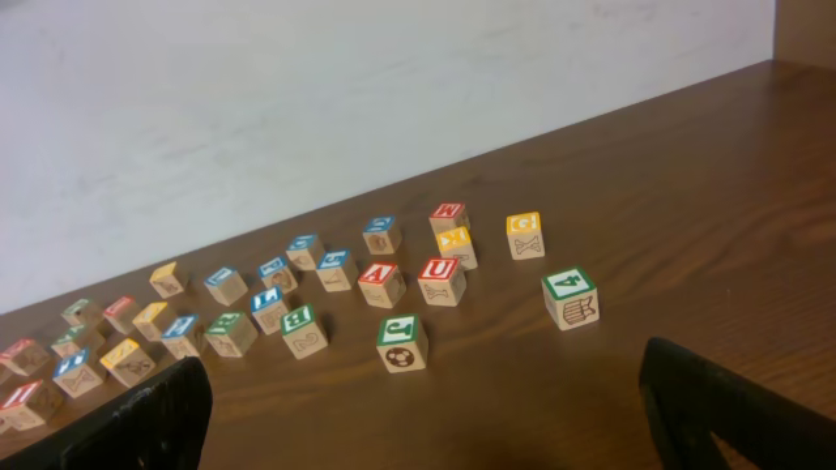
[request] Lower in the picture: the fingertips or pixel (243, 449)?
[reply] Pixel (243, 449) is lower in the picture.
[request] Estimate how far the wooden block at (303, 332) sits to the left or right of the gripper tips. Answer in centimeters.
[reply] About 9.5 cm left.
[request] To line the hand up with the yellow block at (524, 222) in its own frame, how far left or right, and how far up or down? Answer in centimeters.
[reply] It's 9.9 cm right and 8.2 cm down.
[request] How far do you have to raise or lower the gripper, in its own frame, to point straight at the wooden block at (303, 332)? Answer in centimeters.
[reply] Move the gripper 15.6 cm down.
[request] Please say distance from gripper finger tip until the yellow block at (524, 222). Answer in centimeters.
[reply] Roughly 31.3 cm.
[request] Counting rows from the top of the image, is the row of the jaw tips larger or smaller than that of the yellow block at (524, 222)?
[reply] The row number is larger for the jaw tips.
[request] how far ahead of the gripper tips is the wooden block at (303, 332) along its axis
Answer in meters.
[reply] Looks like 0.220 m.
